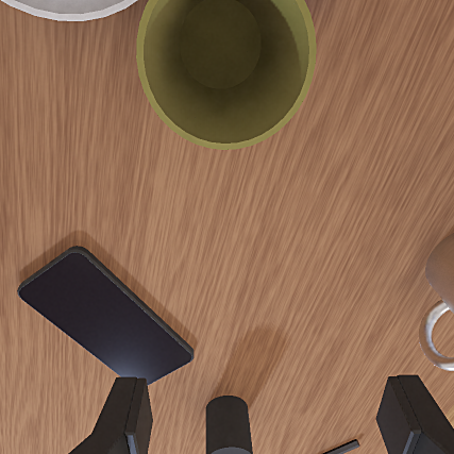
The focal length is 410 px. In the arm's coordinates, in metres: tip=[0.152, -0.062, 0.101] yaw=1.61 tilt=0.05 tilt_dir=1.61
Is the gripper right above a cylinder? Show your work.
Cylinder: at (228, 436)
Where the gripper would land: (227, 158)
Gap right in the image ≈ -0.004 m
Gap up in the image ≈ -0.241 m
Image right, in the arm's axes = (cos(yaw), sin(yaw)) = (cos(1.61), sin(1.61)) = (-0.039, 0.999)
Image up, in the arm's axes = (-sin(yaw), cos(yaw)) = (-0.999, -0.039)
Move = gap right × image right + gap up × image up = -0.004 × (-0.039, 0.999) + (-0.241) × (-0.999, -0.039) = (0.241, 0.005) m
Goal = tip + move = (0.152, -0.062) + (0.241, 0.005) = (0.393, -0.057) m
Distance to move = √(0.241² + 0.005²) = 0.241 m
Lined up (within 0.02 m)? 0.241 ≥ 0.02, so no
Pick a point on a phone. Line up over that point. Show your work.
Phone: at (104, 316)
Where the gripper would land: (227, 158)
Gap right in the image ≈ -0.102 m
Gap up in the image ≈ -0.126 m
Image right, in the arm's axes = (cos(yaw), sin(yaw)) = (cos(1.61), sin(1.61)) = (-0.039, 0.999)
Image up, in the arm's axes = (-sin(yaw), cos(yaw)) = (-0.999, -0.039)
Move = gap right × image right + gap up × image up = -0.102 × (-0.039, 0.999) + (-0.126) × (-0.999, -0.039) = (0.130, -0.097) m
Goal = tip + move = (0.152, -0.062) + (0.130, -0.097) = (0.282, -0.159) m
Distance to move = √(0.130² + (-0.097)²) = 0.162 m
Lined up before moving (within 0.02 m)? 0.162 ≥ 0.02, so no
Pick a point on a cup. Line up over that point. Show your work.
Cup: at (225, 67)
Where the gripper would land: (227, 158)
Gap right in the image ≈ -0.001 m
Gap up in the image ≈ 0.058 m
Image right, in the arm's axes = (cos(yaw), sin(yaw)) = (cos(1.61), sin(1.61)) = (-0.039, 0.999)
Image up, in the arm's axes = (-sin(yaw), cos(yaw)) = (-0.999, -0.039)
Move = gap right × image right + gap up × image up = -0.001 × (-0.039, 0.999) + 0.058 × (-0.999, -0.039) = (-0.058, -0.003) m
Goal = tip + move = (0.152, -0.062) + (-0.058, -0.003) = (0.094, -0.065) m
Distance to move = √((-0.058)² + (-0.003)²) = 0.058 m
Lined up before moving (within 0.02 m)? 0.058 ≥ 0.02, so no
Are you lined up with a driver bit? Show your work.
Driver bit: at (336, 452)
Where the gripper would land: (227, 158)
Gap right in the image ≈ 0.118 m
Gap up in the image ≈ -0.339 m
Image right, in the arm's axes = (cos(yaw), sin(yaw)) = (cos(1.61), sin(1.61)) = (-0.039, 0.999)
Image up, in the arm's axes = (-sin(yaw), cos(yaw)) = (-0.999, -0.039)
Move = gap right × image right + gap up × image up = 0.118 × (-0.039, 0.999) + (-0.339) × (-0.999, -0.039) = (0.334, 0.131) m
Goal = tip + move = (0.152, -0.062) + (0.334, 0.131) = (0.486, 0.069) m
Distance to move = √(0.334² + 0.131²) = 0.359 m
Lined up (within 0.02 m)? 0.359 ≥ 0.02, so no
